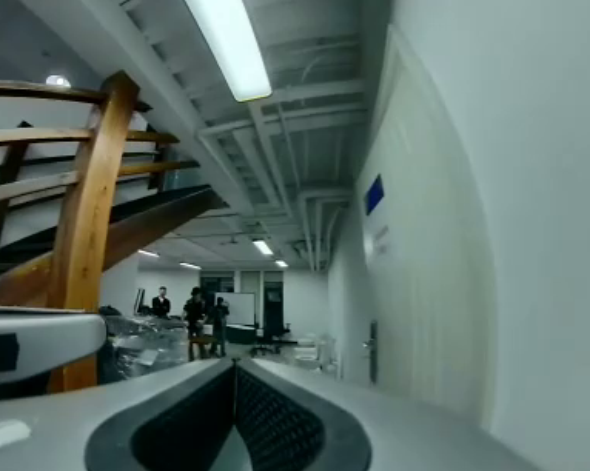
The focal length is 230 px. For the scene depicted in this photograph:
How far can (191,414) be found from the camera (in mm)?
63

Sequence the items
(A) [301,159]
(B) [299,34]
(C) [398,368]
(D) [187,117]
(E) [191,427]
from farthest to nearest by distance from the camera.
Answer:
(A) [301,159]
(D) [187,117]
(B) [299,34]
(C) [398,368]
(E) [191,427]

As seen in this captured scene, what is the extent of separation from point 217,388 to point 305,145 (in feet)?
6.04

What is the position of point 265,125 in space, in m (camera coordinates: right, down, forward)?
(-0.159, -0.678, 1.359)

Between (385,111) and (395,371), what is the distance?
1.10 m

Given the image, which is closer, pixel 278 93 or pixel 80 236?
pixel 80 236

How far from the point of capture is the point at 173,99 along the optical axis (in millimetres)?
1125

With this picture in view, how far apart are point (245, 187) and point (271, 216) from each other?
528mm

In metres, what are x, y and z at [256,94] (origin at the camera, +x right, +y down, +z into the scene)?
(-0.160, -0.688, 1.033)

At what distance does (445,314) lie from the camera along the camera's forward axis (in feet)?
2.02

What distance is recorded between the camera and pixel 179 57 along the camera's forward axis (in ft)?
3.36

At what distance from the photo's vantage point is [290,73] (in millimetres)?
1235

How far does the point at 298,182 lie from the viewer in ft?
6.65

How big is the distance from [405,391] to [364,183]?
1072 millimetres

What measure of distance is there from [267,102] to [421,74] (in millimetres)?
796

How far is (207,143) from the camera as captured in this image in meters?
1.51

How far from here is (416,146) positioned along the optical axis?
74.8cm

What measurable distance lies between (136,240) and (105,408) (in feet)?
4.29

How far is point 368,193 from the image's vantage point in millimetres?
1322

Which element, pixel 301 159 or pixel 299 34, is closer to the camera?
pixel 299 34

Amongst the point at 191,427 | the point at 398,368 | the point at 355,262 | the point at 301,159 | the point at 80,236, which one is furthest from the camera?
the point at 355,262

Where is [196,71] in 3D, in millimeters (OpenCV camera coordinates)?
(-534, -991, 1140)

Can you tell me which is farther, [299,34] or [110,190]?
[299,34]
